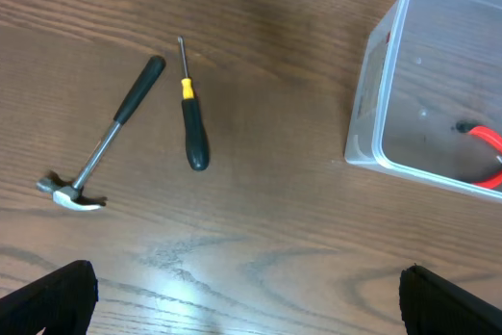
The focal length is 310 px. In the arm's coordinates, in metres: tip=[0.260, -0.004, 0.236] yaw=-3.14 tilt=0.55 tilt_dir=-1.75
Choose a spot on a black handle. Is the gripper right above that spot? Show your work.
Black handle: pixel (154, 68)
Going straight down, the gripper lands at: (223, 219)
Offset right in the picture ≈ -0.077 m
Offset up in the picture ≈ 0.161 m
Picture right, in the arm's axes = (cos(yaw), sin(yaw)) = (cos(-3.14), sin(-3.14)) = (-1.000, -0.002)
Picture up, in the arm's axes = (-sin(yaw), cos(yaw)) = (0.002, -1.000)
Move = offset right × picture right + offset up × picture up = -0.077 × (-1.000, -0.002) + 0.161 × (0.002, -1.000) = (0.077, -0.161) m
Goal = tip + move = (0.260, -0.004) + (0.077, -0.161) = (0.337, -0.165) m
Length of the move = √(0.077² + (-0.161)²) = 0.178 m
Lined up (within 0.02 m)? 0.178 ≥ 0.02, so no
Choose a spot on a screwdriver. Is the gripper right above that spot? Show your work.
Screwdriver: pixel (196, 143)
Going straight down, the gripper lands at: (223, 219)
Offset right in the picture ≈ -0.029 m
Offset up in the picture ≈ 0.080 m
Picture right, in the arm's axes = (cos(yaw), sin(yaw)) = (cos(-3.14), sin(-3.14)) = (-1.000, -0.002)
Picture up, in the arm's axes = (-sin(yaw), cos(yaw)) = (0.002, -1.000)
Move = offset right × picture right + offset up × picture up = -0.029 × (-1.000, -0.002) + 0.080 × (0.002, -1.000) = (0.029, -0.080) m
Goal = tip + move = (0.260, -0.004) + (0.029, -0.080) = (0.289, -0.084) m
Length of the move = √(0.029² + (-0.080)²) = 0.085 m
Lined up (within 0.02 m)? 0.085 ≥ 0.02, so no
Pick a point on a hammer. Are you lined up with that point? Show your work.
Hammer: pixel (66, 190)
Going straight down, the gripper lands at: (223, 219)
Offset right in the picture ≈ -0.159 m
Offset up in the picture ≈ 0.029 m
Picture right, in the arm's axes = (cos(yaw), sin(yaw)) = (cos(-3.14), sin(-3.14)) = (-1.000, -0.002)
Picture up, in the arm's axes = (-sin(yaw), cos(yaw)) = (0.002, -1.000)
Move = offset right × picture right + offset up × picture up = -0.159 × (-1.000, -0.002) + 0.029 × (0.002, -1.000) = (0.159, -0.029) m
Goal = tip + move = (0.260, -0.004) + (0.159, -0.029) = (0.419, -0.033) m
Length of the move = √(0.159² + (-0.029)²) = 0.162 m
Lined up (within 0.02 m)? 0.162 ≥ 0.02, so no
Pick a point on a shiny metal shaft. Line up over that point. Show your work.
Shiny metal shaft: pixel (113, 130)
Going straight down, the gripper lands at: (223, 219)
Offset right in the picture ≈ -0.118 m
Offset up in the picture ≈ 0.094 m
Picture right, in the arm's axes = (cos(yaw), sin(yaw)) = (cos(-3.14), sin(-3.14)) = (-1.000, -0.002)
Picture up, in the arm's axes = (-sin(yaw), cos(yaw)) = (0.002, -1.000)
Move = offset right × picture right + offset up × picture up = -0.118 × (-1.000, -0.002) + 0.094 × (0.002, -1.000) = (0.118, -0.094) m
Goal = tip + move = (0.260, -0.004) + (0.118, -0.094) = (0.378, -0.098) m
Length of the move = √(0.118² + (-0.094)²) = 0.151 m
Lined up before the move (within 0.02 m)? 0.151 ≥ 0.02, so no
